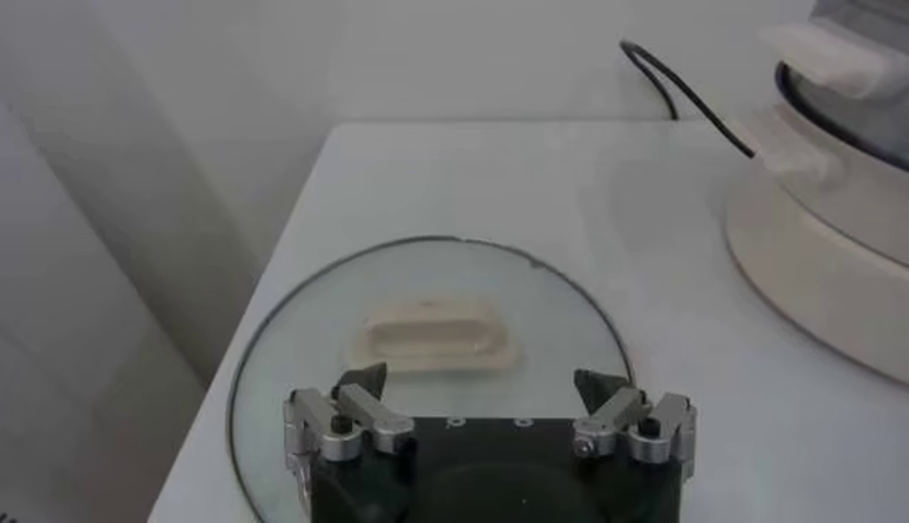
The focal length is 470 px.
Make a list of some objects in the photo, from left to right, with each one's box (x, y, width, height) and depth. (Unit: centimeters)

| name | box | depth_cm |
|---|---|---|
| glass pot lid | [227, 237, 404, 286] | 30.3 |
| black power cord | [619, 40, 135, 118] | 54.9 |
| black power cord | [775, 63, 134, 108] | 34.0 |

